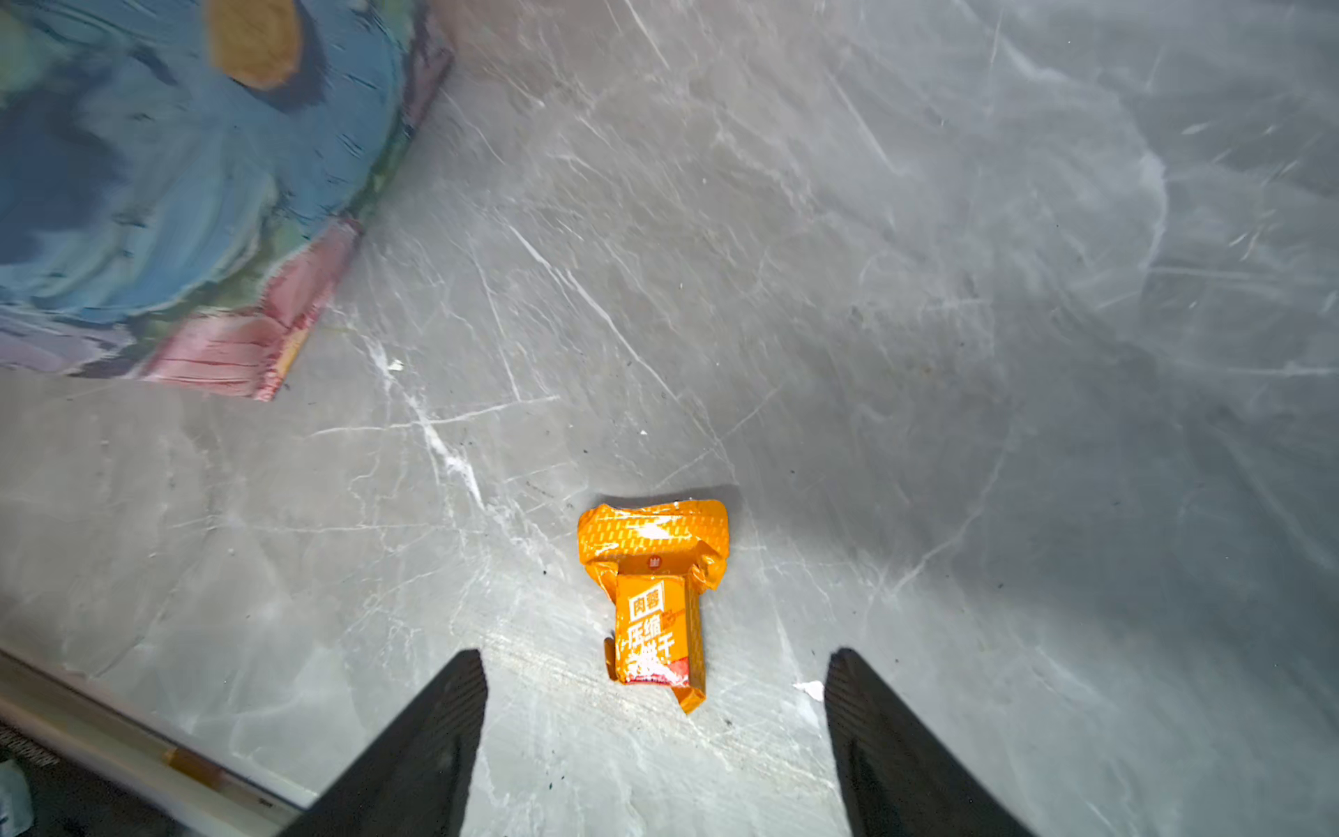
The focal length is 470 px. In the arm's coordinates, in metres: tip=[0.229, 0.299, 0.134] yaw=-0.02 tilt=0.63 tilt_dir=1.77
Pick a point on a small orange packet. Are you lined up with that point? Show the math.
Small orange packet: pixel (657, 550)
Spot straight below the gripper: (696, 574)
Offset right in the image ≈ -0.017 m
Offset up in the image ≈ 0.009 m
Image right, in the arm's axes = (cos(yaw), sin(yaw)) = (cos(-0.02), sin(-0.02)) = (1.000, -0.020)
Image up, in the arm's axes = (-sin(yaw), cos(yaw)) = (0.020, 1.000)
Move = offset right × image right + offset up × image up = -0.017 × (1.000, -0.020) + 0.009 × (0.020, 1.000) = (-0.017, 0.009) m
Goal = tip + move = (0.229, 0.299) + (-0.017, 0.009) = (0.212, 0.308) m
Distance to move = √((-0.017)² + 0.009²) = 0.019 m
Lined up (within 0.02 m)? 0.019 < 0.02, so yes
